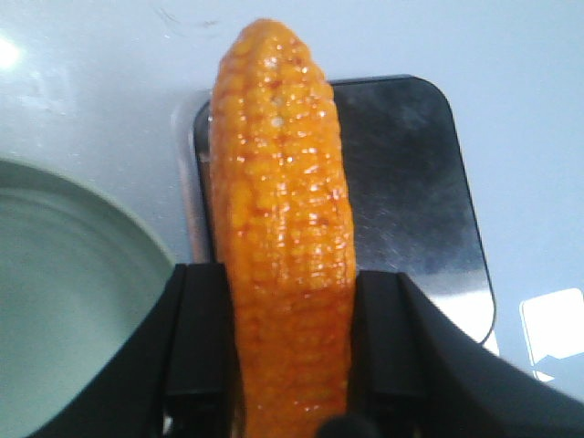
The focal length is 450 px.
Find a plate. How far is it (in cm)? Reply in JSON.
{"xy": [86, 271], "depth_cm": 19.5}
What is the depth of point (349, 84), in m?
0.219
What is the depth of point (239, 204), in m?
0.103
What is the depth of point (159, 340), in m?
0.084
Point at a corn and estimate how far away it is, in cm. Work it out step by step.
Pixel: (283, 218)
Edge pixels: (216, 237), (351, 220)
Size in the image = sqrt((351 - 216)^2 + (237 - 220)^2) = 136 px
Real size ≈ 3.3 cm
Distance = focal length * real size / size in the image = 450 * 3.3 / 136 = 10.9 cm
